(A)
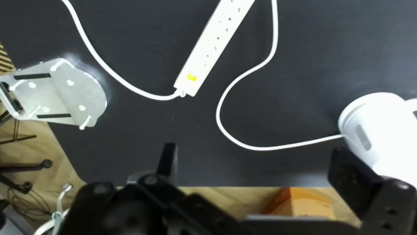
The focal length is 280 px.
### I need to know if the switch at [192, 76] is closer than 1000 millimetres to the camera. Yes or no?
yes

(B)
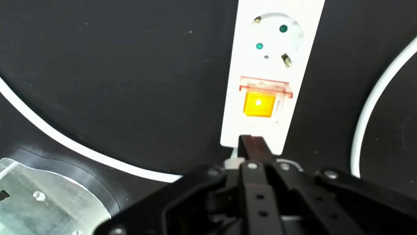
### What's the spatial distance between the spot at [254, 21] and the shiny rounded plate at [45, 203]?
I get 322 millimetres.

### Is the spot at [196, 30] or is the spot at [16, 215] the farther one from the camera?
That's the spot at [16, 215].

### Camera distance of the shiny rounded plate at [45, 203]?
339 millimetres.

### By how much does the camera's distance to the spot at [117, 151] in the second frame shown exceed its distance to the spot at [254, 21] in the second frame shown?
My estimate is 116 millimetres.

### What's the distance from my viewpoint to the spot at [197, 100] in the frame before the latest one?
I'd estimate 663 millimetres.

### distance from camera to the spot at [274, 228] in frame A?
Close to 92 millimetres.

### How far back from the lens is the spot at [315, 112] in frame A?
About 643 millimetres from the camera.

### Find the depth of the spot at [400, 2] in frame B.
Looks like 193 millimetres.

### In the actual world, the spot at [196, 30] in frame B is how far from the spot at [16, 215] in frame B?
About 341 millimetres apart.

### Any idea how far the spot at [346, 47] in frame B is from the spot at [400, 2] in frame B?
Roughly 41 millimetres in a straight line.

